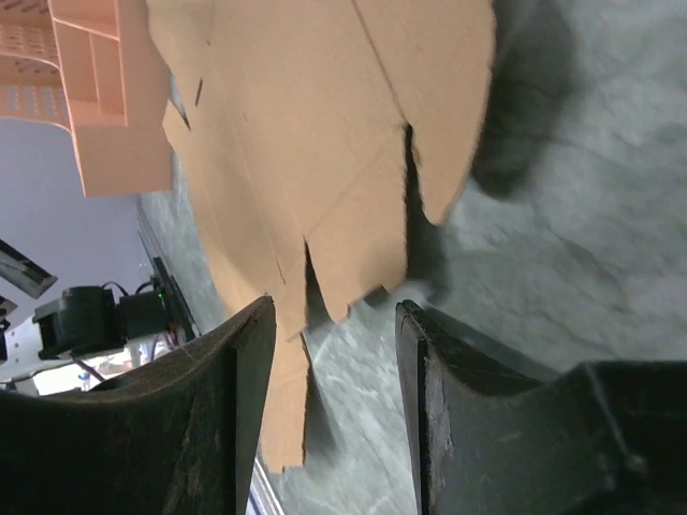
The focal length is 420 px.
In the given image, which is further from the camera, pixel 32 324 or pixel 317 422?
pixel 32 324

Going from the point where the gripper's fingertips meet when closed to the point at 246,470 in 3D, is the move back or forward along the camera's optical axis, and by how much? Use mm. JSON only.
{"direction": "back", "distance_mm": 41}

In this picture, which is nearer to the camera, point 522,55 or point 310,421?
point 522,55

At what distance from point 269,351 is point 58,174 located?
0.75 metres

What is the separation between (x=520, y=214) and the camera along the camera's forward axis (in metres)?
0.11

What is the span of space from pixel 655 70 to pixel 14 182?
0.85 metres

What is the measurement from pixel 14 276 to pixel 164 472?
0.31 metres

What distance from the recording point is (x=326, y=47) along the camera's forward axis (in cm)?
17.3

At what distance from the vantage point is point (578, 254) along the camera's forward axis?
0.10 metres

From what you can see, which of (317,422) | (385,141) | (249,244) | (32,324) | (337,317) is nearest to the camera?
(385,141)

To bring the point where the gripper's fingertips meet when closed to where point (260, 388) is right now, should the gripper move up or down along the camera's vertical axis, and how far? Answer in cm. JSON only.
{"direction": "down", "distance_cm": 2.3}

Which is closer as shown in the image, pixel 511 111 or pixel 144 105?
pixel 511 111

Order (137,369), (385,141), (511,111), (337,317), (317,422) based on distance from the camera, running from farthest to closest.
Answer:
(317,422) > (337,317) > (385,141) > (511,111) > (137,369)

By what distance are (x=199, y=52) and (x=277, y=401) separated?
10.34 inches

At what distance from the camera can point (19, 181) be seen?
0.68m

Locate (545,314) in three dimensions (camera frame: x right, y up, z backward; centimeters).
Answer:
(5.1, -1.6, -11.0)

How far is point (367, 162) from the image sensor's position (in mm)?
158

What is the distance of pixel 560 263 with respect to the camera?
104 mm

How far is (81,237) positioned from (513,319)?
2.794 feet

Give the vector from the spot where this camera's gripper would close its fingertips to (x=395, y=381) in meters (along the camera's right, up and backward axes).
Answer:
(0.021, -0.035, -0.023)

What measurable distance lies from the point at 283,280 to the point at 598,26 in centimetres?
19.6

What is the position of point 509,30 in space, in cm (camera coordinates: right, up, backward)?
(4.0, 5.6, -10.5)

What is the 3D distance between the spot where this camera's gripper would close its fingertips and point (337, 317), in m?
0.03

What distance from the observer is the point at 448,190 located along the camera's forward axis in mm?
109

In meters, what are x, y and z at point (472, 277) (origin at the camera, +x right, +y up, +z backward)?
(0.037, -0.007, -0.129)

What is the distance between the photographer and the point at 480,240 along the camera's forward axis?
12.4 cm

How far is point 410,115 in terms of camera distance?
0.13 meters
